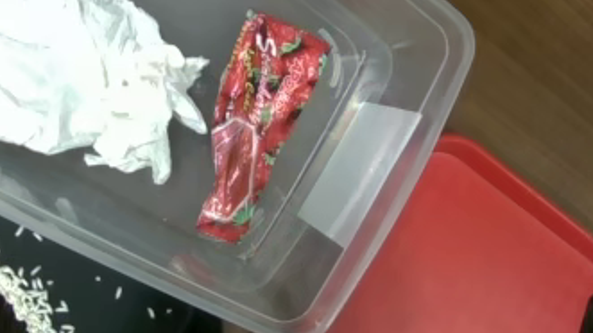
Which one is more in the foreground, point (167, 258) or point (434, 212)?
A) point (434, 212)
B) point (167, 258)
B
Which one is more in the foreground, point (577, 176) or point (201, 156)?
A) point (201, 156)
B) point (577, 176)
A
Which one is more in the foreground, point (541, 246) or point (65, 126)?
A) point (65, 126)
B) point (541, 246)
A
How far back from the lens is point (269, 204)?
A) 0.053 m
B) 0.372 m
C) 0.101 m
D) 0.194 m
B
